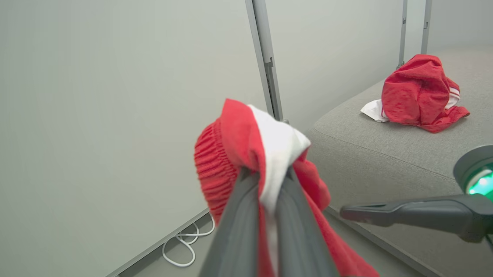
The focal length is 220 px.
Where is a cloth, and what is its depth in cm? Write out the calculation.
Location: (419, 100)
Edges: (392, 74), (434, 132)
Span in pixels = √((434 − 392)² + (132 − 74)²) = 72 px
Physical span ≈ 15.0 cm
Distance = focal length × physical span / span in pixels = 220 × 15.0 / 72 = 45.8 cm
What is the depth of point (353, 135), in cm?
51.4
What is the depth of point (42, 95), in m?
0.426
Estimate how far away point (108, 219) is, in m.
0.567
